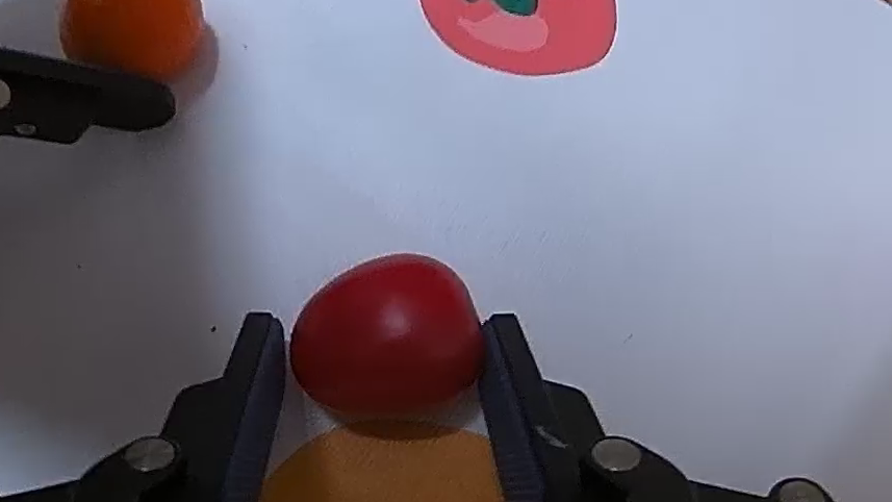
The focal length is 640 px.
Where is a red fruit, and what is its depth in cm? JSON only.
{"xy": [389, 336], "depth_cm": 10.6}
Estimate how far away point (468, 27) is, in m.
0.167
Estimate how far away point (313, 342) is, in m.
0.113
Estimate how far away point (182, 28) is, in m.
0.146
